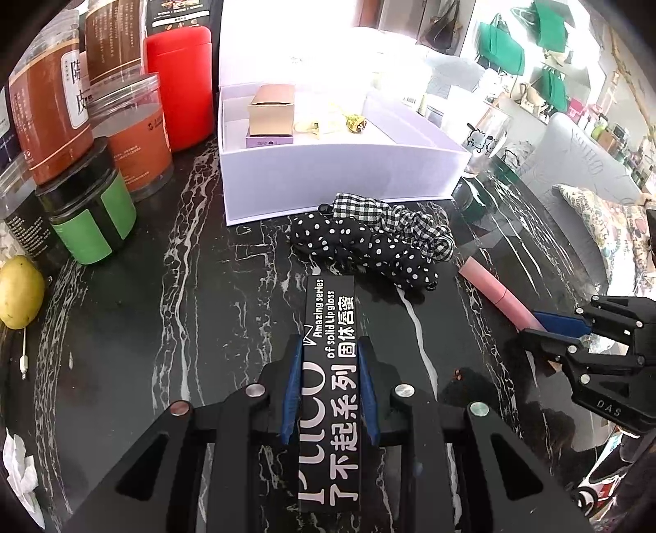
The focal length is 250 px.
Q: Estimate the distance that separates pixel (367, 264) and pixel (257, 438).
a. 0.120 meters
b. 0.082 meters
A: a. 0.120 meters
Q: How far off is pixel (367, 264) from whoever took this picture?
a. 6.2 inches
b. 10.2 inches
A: a. 6.2 inches
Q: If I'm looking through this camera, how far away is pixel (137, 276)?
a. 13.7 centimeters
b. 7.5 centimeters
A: a. 13.7 centimeters
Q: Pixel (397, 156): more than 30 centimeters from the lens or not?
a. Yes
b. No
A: b. No
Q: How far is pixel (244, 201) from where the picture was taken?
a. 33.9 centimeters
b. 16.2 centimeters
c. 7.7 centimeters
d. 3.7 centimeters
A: b. 16.2 centimeters
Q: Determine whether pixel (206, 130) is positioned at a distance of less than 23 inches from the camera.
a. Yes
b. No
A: a. Yes
